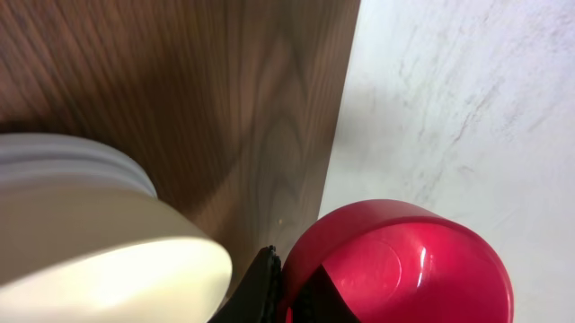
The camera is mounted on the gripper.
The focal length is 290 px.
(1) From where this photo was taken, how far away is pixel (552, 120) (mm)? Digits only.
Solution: 217
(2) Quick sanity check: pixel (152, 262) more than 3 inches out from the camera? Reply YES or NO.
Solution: YES
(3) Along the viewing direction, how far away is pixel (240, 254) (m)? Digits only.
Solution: 0.427
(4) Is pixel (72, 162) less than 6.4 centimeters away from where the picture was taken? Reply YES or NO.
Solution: NO
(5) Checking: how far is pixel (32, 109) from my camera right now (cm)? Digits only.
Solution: 14.9
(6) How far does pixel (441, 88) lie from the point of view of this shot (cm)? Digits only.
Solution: 26.8
